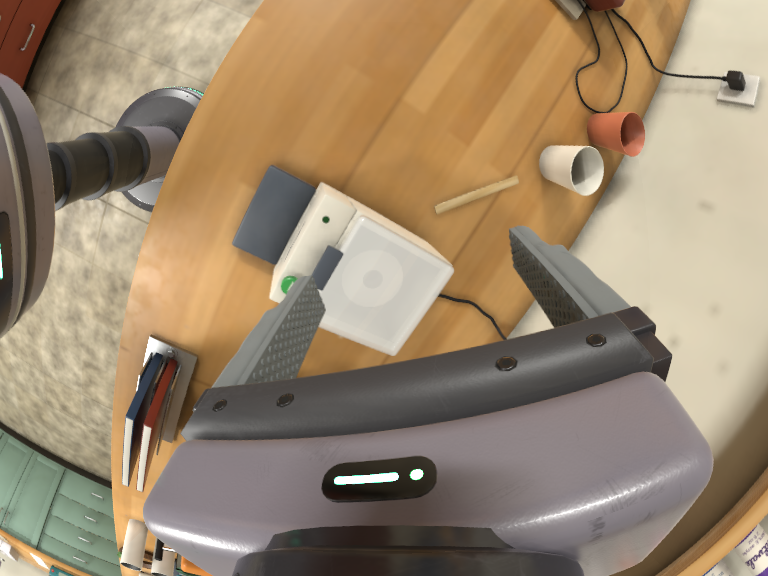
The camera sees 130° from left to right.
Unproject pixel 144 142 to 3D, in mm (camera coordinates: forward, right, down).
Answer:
(605, -562, -341)

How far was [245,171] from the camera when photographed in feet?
1.315

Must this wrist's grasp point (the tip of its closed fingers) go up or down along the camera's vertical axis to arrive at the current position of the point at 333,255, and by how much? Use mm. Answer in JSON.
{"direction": "up", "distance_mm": 25}

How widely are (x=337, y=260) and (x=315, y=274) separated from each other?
0.093ft

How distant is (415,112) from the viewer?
417 mm

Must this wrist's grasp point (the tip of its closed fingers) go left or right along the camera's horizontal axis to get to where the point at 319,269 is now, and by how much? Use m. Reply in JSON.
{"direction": "left", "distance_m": 0.085}

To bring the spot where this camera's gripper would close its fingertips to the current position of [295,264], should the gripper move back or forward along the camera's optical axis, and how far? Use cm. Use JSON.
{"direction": "forward", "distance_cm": 18.5}

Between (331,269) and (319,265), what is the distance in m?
0.014

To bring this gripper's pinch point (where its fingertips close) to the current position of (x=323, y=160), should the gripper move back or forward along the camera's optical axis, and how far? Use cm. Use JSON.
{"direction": "forward", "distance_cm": 23.5}

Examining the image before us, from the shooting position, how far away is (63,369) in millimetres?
1283

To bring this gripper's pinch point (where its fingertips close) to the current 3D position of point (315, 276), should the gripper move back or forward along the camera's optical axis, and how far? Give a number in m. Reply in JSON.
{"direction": "forward", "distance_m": 0.176}

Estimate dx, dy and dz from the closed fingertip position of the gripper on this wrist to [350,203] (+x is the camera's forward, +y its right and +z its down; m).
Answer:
(0.198, -0.055, -0.088)

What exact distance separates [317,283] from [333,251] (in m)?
0.040

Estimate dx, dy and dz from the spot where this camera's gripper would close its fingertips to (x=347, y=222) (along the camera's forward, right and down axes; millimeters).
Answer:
(178, -56, -62)

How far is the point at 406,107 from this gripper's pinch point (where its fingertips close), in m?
0.326

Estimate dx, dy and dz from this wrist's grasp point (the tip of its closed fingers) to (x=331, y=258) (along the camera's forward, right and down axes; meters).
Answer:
(0.172, -0.072, -0.022)

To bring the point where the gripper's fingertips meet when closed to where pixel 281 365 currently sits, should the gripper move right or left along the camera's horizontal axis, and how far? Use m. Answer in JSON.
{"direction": "left", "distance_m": 0.058}

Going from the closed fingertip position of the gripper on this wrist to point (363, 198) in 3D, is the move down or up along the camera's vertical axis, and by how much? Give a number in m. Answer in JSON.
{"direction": "up", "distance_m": 0.114}

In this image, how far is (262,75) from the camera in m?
0.351

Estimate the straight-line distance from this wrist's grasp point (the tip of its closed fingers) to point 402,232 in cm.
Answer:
24.0
